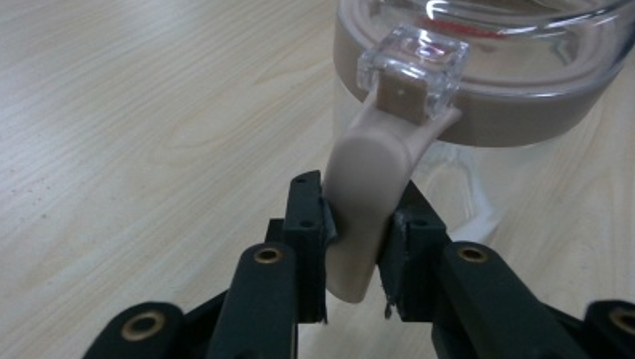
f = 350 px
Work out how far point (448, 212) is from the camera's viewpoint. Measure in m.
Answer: approx. 0.161m
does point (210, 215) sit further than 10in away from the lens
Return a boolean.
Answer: false
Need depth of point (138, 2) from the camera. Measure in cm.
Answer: approx. 29.5cm
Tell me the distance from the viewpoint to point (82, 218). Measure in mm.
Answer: approx. 165mm
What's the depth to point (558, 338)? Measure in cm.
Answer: approx. 4.8cm
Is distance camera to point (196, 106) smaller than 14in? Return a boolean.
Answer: true
